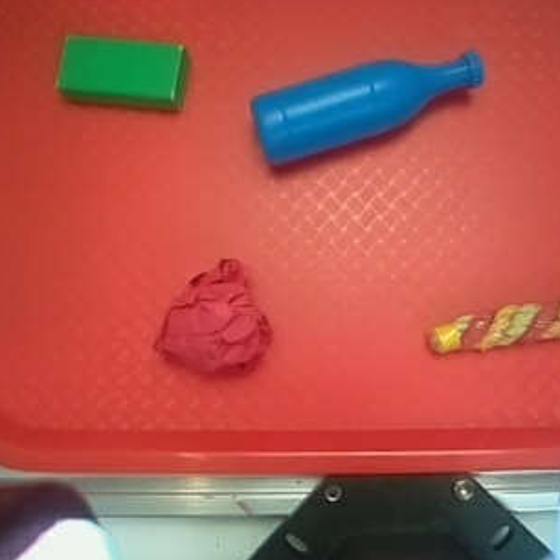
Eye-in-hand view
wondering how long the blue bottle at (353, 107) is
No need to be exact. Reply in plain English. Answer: My estimate is 11 cm.
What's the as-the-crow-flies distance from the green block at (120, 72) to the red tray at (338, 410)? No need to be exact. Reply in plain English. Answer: Roughly 19 cm.
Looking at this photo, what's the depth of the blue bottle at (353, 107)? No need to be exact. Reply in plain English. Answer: I'd estimate 27 cm.
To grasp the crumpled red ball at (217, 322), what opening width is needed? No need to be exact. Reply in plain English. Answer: It's about 5 cm across.
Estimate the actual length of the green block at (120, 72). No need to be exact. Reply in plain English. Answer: About 6 cm.
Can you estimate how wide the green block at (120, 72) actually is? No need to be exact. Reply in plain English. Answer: 3 cm wide.
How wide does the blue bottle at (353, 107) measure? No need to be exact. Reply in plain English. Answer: Probably around 3 cm.
